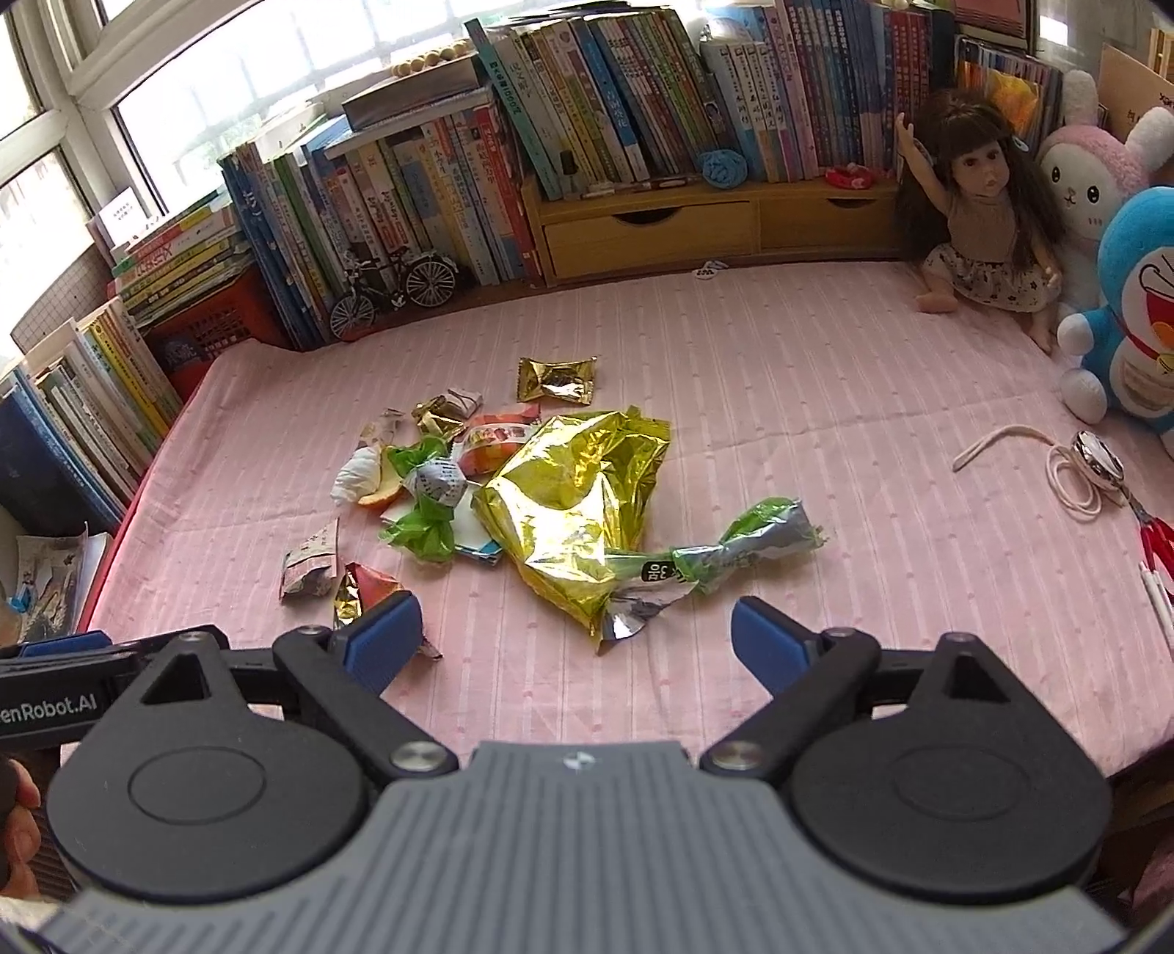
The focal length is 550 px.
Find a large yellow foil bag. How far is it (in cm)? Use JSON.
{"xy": [569, 498], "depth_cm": 37.9}
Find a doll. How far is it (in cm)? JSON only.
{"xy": [980, 220], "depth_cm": 40.7}
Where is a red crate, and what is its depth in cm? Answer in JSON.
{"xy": [185, 343], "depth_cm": 62.2}
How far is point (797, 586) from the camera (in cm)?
32.9
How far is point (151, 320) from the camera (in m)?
0.574
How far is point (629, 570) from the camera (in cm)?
32.9
